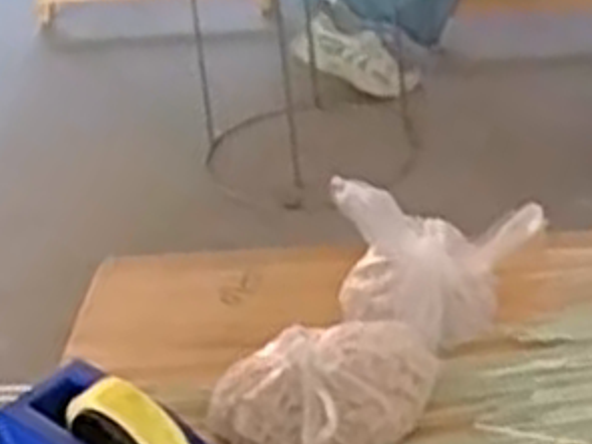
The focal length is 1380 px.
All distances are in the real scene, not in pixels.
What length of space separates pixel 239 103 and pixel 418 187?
0.34 metres

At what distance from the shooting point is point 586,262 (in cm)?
96.8

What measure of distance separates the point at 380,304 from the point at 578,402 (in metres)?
0.16

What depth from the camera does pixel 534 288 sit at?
95.4cm

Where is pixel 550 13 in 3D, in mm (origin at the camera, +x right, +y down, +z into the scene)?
(503, -411, 2680)

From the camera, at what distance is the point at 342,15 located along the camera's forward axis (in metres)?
2.29

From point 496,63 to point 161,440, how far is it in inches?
76.46

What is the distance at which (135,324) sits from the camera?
3.222 ft

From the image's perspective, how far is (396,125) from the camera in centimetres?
238.0

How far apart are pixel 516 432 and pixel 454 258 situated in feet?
0.52

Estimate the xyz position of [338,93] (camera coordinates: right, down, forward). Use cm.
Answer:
(7.5, -22.6, 241.4)

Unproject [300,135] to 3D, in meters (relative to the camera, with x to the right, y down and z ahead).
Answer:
(0.007, -0.142, 2.253)

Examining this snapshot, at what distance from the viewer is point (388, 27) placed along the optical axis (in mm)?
2294

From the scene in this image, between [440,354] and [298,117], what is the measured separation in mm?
1374

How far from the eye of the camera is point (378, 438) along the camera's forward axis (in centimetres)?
83.9

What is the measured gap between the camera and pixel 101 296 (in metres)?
1.02

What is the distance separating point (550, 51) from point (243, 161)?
718 millimetres

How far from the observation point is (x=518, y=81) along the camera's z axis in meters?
2.61
